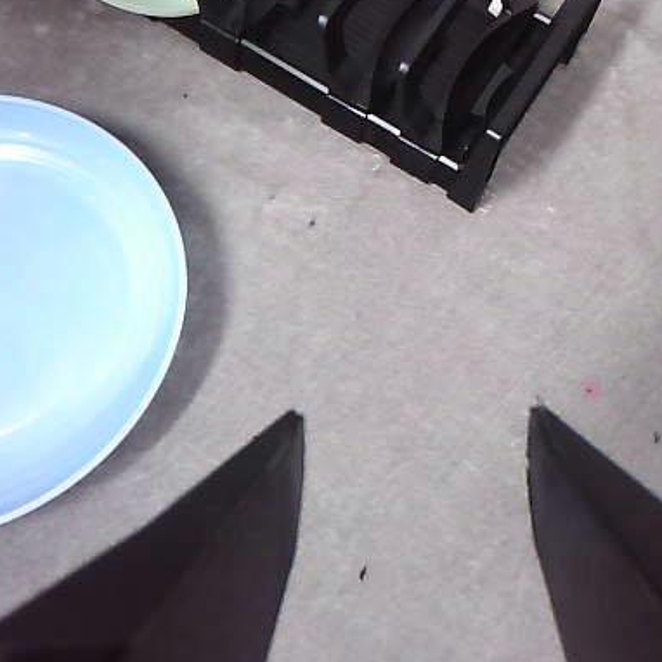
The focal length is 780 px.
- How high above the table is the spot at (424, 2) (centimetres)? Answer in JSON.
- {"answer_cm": 3.2}
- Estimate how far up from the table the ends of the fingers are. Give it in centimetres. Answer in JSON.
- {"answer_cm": 24.2}
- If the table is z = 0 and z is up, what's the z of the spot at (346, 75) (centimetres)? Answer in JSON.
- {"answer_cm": 2.6}
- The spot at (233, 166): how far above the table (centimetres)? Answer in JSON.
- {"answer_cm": 0.0}
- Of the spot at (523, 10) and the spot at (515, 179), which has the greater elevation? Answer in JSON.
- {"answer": "spot at (523, 10)"}
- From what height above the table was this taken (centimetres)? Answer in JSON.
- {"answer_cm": 36.8}
